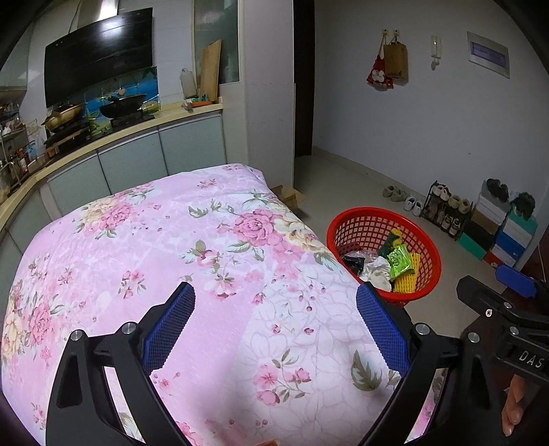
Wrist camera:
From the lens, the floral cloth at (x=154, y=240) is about 29.5 cm away.
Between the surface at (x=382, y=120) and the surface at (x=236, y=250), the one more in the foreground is the surface at (x=236, y=250).
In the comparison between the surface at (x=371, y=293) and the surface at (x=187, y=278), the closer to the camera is the surface at (x=371, y=293).
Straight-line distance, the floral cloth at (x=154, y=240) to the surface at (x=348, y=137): 222.5 cm.
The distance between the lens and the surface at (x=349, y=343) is 17.5 cm.
